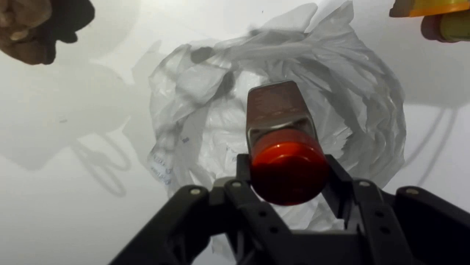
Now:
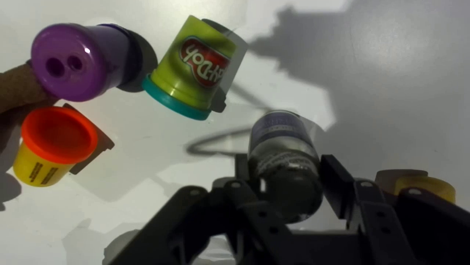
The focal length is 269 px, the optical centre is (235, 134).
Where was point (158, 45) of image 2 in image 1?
out of view
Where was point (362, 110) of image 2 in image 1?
out of view
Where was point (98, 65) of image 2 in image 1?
out of view
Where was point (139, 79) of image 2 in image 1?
out of view
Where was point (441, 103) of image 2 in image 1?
out of view
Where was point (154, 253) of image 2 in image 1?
on the gripper
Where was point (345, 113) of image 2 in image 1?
out of view
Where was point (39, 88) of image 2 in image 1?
out of view
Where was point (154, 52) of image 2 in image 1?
out of view
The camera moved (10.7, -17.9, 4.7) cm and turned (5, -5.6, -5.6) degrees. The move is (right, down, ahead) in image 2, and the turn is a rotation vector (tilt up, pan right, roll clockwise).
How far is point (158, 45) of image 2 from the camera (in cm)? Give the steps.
Same point in image 1: out of view, so can't triangulate
Depth ≈ 20.9 cm
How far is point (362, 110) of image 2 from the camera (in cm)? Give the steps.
Same point in image 1: out of view, so can't triangulate
Depth ≈ 21.3 cm
